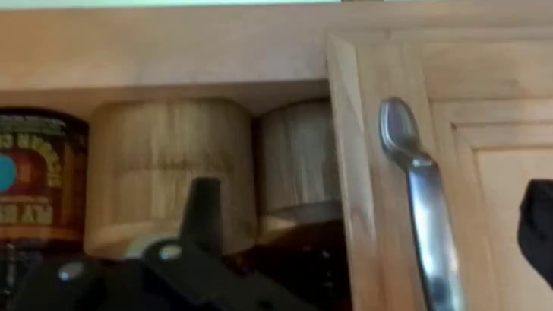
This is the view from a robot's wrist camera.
Of the spot at (167, 175) and the spot at (23, 299), nearest the camera position is the spot at (23, 299).
How much farther the spot at (27, 34) is than the spot at (237, 291) from the camera: sixteen centimetres.
The distance from the camera to the spot at (350, 65) comes out to twenty-three centimetres.
Relative to the camera, the spot at (287, 201) sits at a depth of twenty-eight centimetres.
In the real scene, the spot at (287, 201) and the spot at (182, 36) are separated by ten centimetres, point to point.
The camera is separated from the spot at (182, 36) by twenty-six centimetres.
The actual distance between the spot at (167, 175) and the spot at (23, 299) is close to sixteen centimetres.
